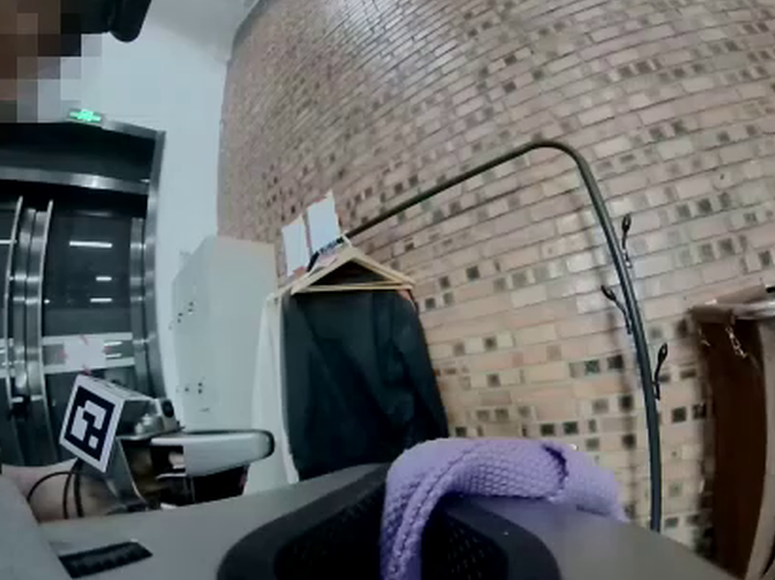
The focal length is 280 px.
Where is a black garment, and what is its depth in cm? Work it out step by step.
Pixel: (361, 397)
Opposite edges: (286, 389), (427, 361)
Apparent span = √((427 − 286)² + (389 − 361)²) = 144 px
Actual span ≈ 46.7 cm
Depth = focal length × actual span / apparent span = 280 × 46.7 / 144 = 90.8 cm
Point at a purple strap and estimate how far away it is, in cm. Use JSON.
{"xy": [475, 467], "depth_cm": 8.6}
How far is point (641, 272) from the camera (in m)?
0.667
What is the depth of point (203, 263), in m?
1.338
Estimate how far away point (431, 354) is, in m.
1.063
